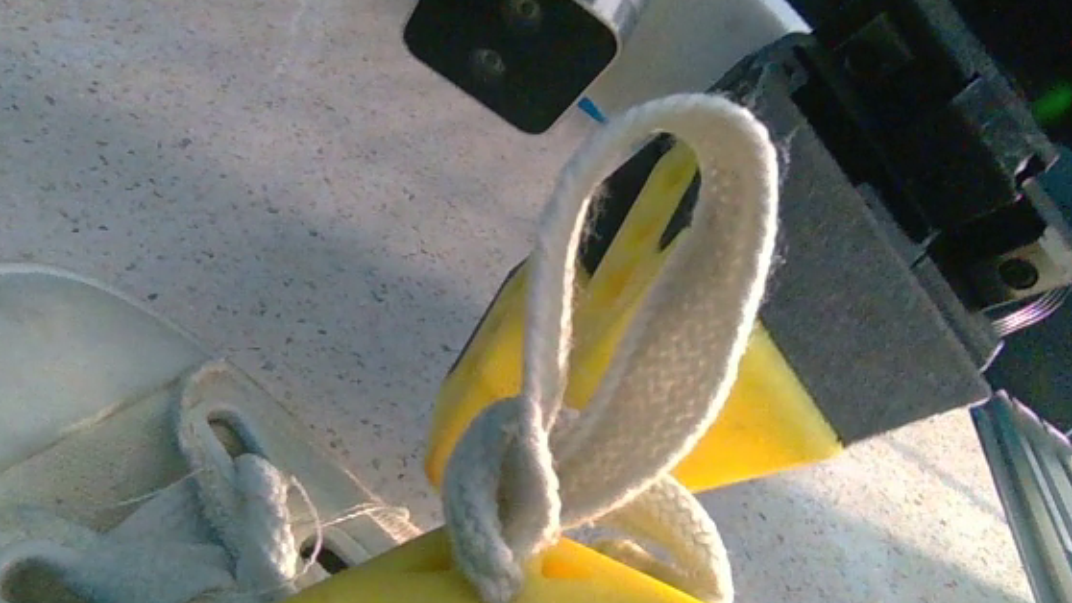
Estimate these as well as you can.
- If the white canvas sneaker near (95,494) were pushed directly away from the knot near (500,482), would it move to the left or right in the image?
A. right B. left
- B.
- Which would a vertical shutter slit moving right-to-left across the frame expose first, the knot near (500,482) or the white canvas sneaker near (95,494)?
A. the white canvas sneaker B. the knot
- B.
